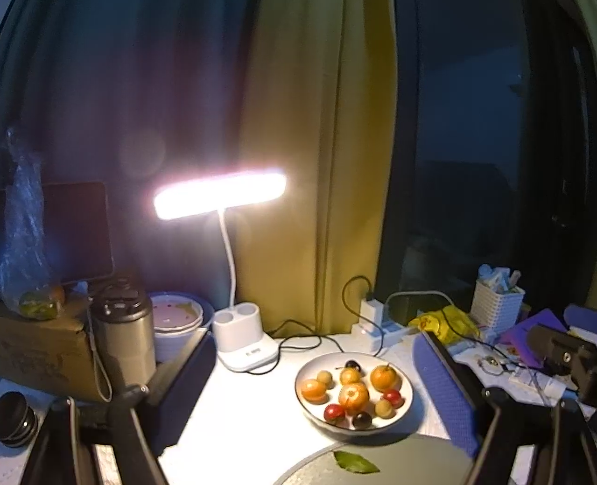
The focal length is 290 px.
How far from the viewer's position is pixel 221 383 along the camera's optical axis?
0.399 metres

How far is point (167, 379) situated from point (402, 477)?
0.320 metres

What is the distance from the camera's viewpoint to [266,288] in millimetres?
518

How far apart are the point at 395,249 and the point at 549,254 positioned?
784 millimetres

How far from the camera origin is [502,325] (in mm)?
508

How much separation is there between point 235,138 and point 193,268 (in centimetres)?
24.0

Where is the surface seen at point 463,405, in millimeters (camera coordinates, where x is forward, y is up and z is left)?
(64, -48, -48)

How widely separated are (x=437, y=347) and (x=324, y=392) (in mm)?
332

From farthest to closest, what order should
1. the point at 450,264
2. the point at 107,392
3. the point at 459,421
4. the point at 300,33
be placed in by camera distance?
the point at 450,264
the point at 300,33
the point at 107,392
the point at 459,421

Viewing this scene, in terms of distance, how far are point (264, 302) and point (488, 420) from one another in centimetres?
49.2

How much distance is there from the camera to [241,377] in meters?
0.421

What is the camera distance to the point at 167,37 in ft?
1.229

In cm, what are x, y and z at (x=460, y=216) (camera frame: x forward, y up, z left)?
(67.1, 7.5, -42.8)

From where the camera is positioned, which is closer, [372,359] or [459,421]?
[459,421]

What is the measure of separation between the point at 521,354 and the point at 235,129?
67.5 centimetres

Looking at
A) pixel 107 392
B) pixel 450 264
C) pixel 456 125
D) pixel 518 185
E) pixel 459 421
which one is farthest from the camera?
pixel 518 185

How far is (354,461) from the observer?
0.263 m

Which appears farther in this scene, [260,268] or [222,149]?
[260,268]

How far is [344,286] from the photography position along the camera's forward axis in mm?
541

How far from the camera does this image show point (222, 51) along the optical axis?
397mm

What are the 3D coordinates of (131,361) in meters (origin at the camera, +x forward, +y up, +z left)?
(0.297, -0.147, 0.216)

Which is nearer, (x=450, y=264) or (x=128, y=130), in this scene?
(x=128, y=130)

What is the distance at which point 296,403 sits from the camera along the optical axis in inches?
14.70
